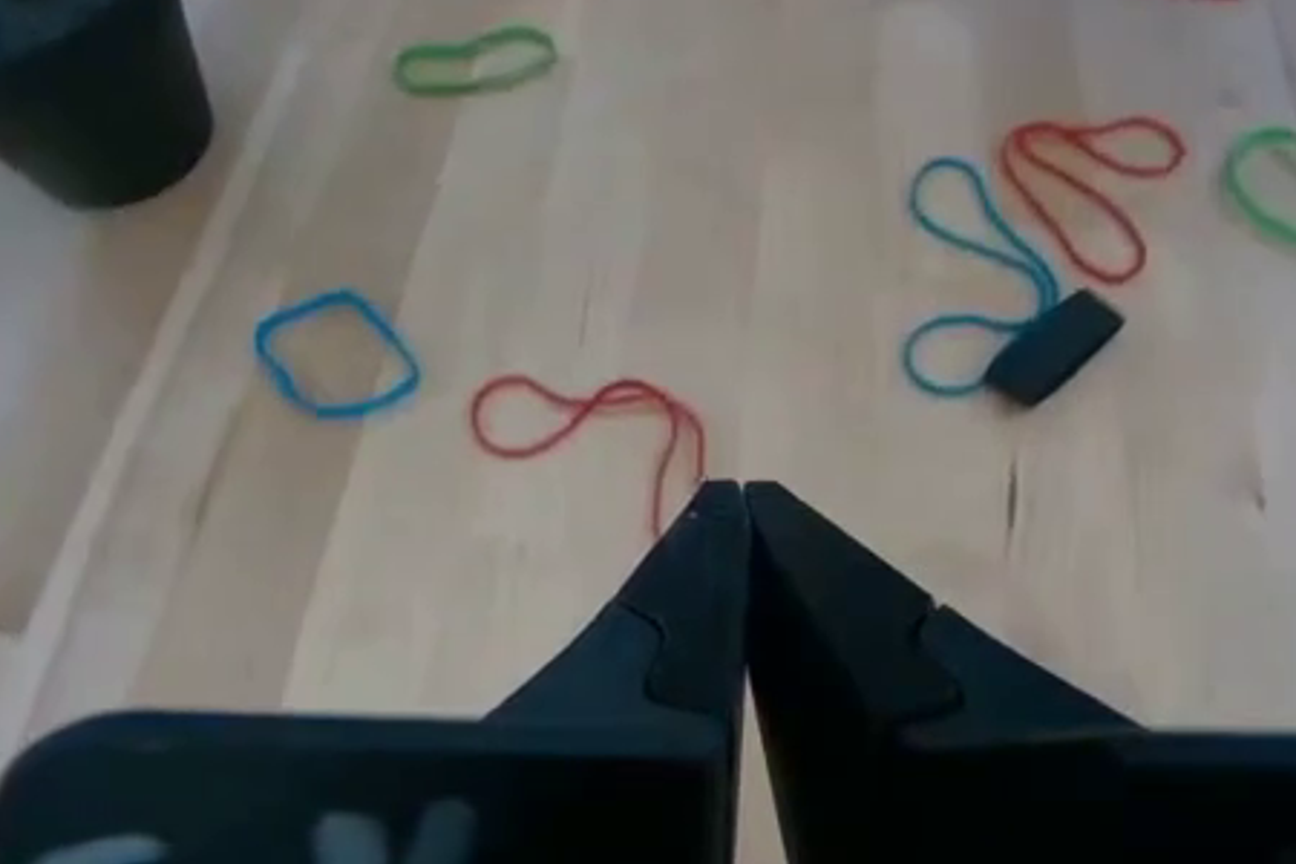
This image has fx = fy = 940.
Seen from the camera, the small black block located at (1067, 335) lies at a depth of 0.35 meters.
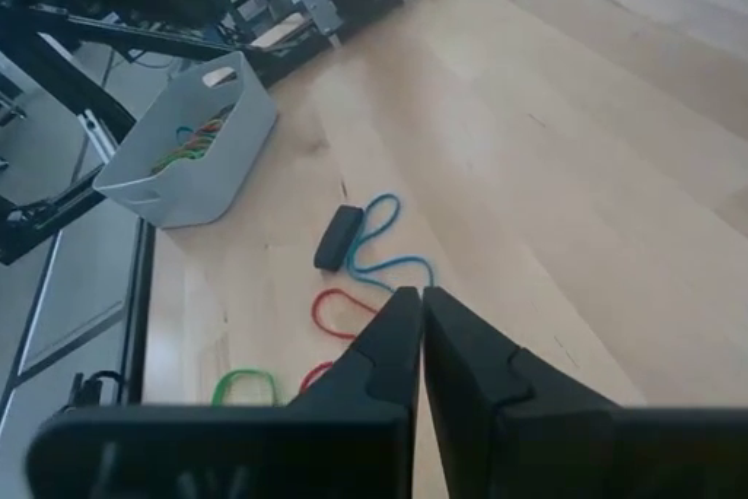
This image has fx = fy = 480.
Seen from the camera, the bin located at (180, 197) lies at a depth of 0.47 meters.
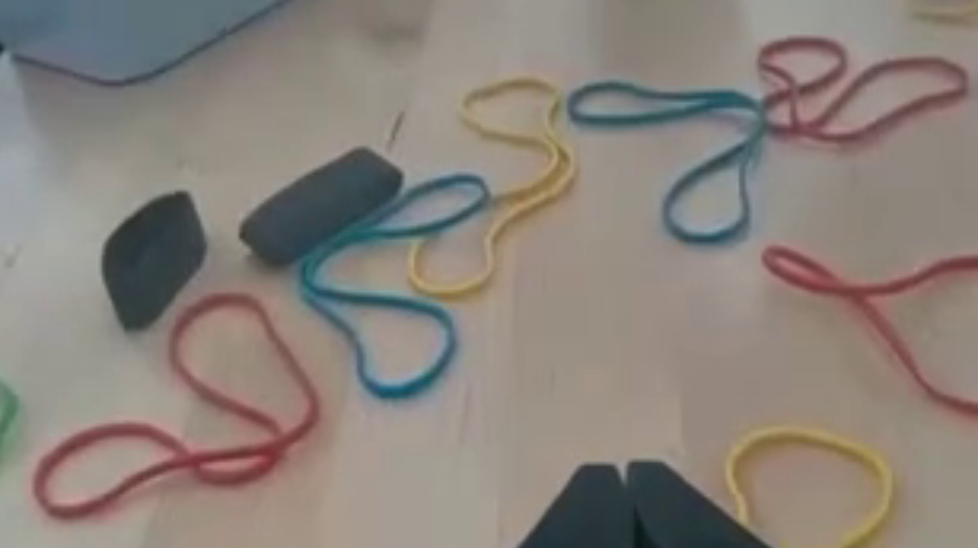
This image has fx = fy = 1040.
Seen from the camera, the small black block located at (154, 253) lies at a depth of 0.34 meters.
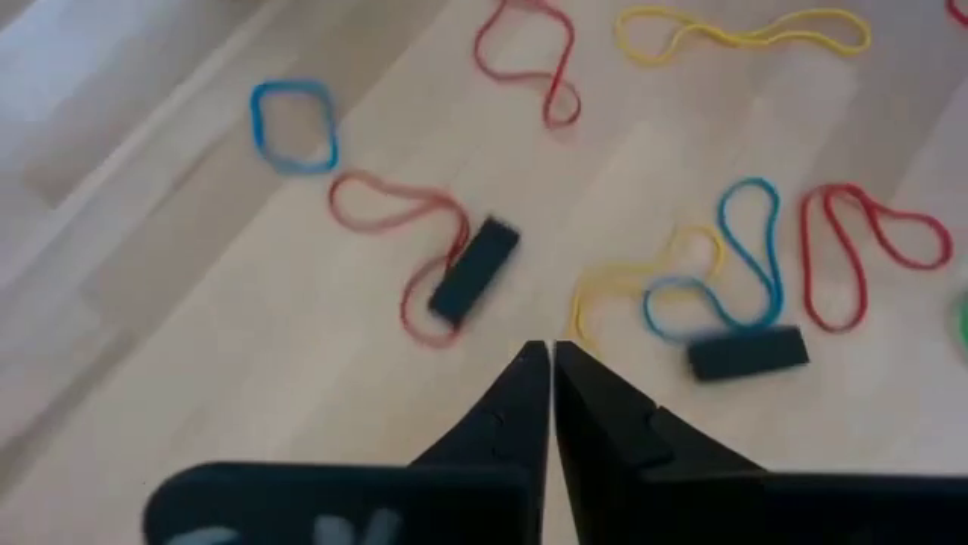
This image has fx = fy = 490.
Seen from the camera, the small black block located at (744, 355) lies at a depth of 0.24 meters.
